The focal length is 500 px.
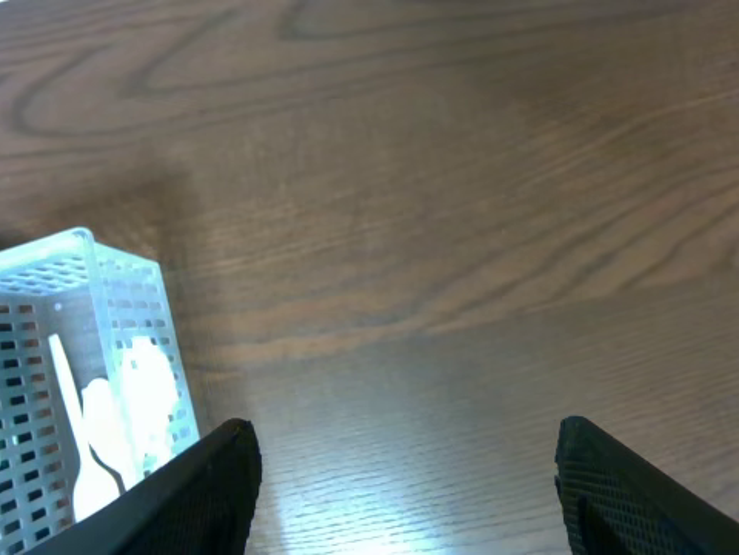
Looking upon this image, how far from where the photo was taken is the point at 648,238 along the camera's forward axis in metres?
0.344

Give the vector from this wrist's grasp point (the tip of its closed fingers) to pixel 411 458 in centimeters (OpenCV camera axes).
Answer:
(2.6, 9.6, 26.5)

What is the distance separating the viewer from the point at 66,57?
0.430 metres

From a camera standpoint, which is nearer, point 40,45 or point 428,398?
point 428,398

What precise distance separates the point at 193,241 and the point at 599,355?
31.7cm

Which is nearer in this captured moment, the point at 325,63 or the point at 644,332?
the point at 644,332

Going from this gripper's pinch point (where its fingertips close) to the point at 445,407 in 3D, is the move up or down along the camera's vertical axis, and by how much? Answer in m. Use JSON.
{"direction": "down", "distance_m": 0.060}

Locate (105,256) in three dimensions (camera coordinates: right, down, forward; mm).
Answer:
(-168, -13, 328)

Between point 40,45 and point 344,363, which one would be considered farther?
point 40,45

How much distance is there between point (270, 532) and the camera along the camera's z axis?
373mm

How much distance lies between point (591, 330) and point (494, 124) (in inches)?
6.56

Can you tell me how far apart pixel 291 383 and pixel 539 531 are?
206 millimetres

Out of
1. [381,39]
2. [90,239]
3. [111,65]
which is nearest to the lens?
[90,239]

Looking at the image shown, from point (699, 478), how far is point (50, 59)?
59.9 centimetres

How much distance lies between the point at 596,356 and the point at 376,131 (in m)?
0.231

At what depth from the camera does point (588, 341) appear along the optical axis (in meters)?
0.346

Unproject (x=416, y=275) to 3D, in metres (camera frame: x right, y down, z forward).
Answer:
(0.035, -0.002, 0.369)

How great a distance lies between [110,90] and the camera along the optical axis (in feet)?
1.382

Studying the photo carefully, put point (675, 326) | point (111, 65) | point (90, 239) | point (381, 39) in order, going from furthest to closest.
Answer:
point (111, 65) → point (381, 39) → point (675, 326) → point (90, 239)

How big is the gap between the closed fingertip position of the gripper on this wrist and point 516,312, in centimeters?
28.0

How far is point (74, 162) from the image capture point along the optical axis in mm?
422

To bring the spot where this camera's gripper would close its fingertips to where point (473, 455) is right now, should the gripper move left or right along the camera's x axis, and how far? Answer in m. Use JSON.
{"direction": "right", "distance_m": 0.069}

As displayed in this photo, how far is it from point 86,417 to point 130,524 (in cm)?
39.4

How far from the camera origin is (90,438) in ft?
1.285

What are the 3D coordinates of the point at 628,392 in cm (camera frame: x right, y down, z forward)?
(18.2, 8.0, 33.9)

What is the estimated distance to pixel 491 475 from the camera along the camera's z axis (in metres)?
0.350

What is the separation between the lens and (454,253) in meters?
0.366
